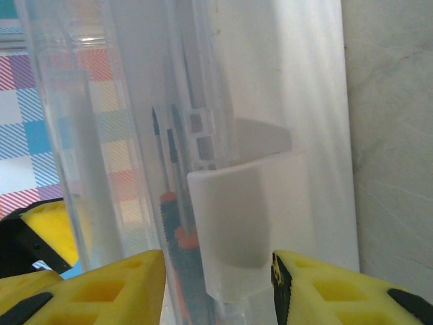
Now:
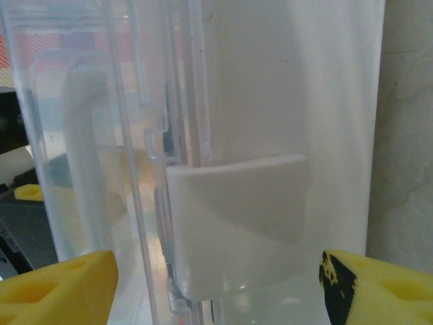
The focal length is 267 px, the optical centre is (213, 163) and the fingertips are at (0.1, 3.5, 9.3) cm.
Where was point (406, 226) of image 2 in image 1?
[366, 197]
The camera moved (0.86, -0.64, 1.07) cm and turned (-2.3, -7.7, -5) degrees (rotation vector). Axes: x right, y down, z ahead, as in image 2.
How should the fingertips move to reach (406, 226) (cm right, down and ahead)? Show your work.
Match in image 1: (366, 197)
Lens distortion: small
Without the rotation = (366, 197) rotated by (2.3, 7.7, 5) degrees = (413, 205)
Shift in y = 205 − 226 = -21 px
Pixels from centre = 205 − 163 = 42 px
Depth = (focal length × move down − pixels from centre × move ahead) / shift = (267 × (-0.64) − 42 × 1.07) / (-21) = (-170.88 − 44.94) / (-21) = -215.82 / (-21) = 10.3 cm
Right of the camera ≈ 7.6 cm
Down from the camera ≈ 2.5 cm
From the fingertips = (right, down, depth) − fingertips = (7.6, 2.5, 10.3) − (0.1, 3.5, 9.3) = (7.5, -1.0, 1.0) cm
Would closing now pinch that exact spot? no
